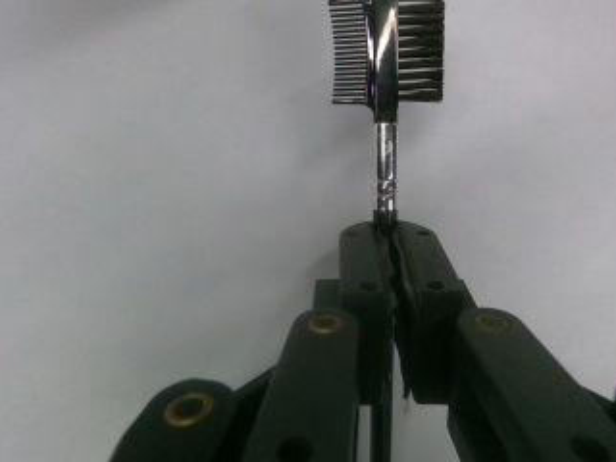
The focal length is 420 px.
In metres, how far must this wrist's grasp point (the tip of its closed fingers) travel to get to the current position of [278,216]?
0.03

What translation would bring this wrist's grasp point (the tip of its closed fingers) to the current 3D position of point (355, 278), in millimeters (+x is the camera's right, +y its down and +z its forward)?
(-11, 1, -34)

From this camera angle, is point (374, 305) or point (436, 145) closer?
point (374, 305)

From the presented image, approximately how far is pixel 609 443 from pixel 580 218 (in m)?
0.10

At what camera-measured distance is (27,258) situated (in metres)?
0.12

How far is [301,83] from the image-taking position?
0.12 meters

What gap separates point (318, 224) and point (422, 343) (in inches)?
2.18

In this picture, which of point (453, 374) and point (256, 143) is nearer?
point (453, 374)

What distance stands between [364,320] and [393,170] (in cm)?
3.2

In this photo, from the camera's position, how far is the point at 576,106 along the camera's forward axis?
127mm

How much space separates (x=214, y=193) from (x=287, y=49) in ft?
0.15

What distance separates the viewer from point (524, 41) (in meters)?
0.12

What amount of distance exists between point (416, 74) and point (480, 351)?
2.11 inches

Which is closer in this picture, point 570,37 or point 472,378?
point 472,378

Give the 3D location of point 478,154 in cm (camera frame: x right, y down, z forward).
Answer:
(5.3, -2.4, 12.5)

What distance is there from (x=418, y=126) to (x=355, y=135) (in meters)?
0.02

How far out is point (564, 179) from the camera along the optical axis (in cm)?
12.8

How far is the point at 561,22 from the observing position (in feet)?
0.41

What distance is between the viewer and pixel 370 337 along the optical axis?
0.08 metres

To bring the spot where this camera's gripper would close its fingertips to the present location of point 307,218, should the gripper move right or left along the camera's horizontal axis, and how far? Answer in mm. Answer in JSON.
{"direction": "left", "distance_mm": 20}

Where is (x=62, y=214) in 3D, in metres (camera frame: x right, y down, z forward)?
(-0.065, -0.004, 0.117)

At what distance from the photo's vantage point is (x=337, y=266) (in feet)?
0.40

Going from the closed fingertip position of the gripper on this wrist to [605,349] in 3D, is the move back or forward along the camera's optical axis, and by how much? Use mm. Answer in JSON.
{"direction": "forward", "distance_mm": 20}

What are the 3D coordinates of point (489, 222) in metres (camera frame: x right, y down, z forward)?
(0.057, -0.003, 0.126)

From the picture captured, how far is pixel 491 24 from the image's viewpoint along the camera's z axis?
4.89 inches
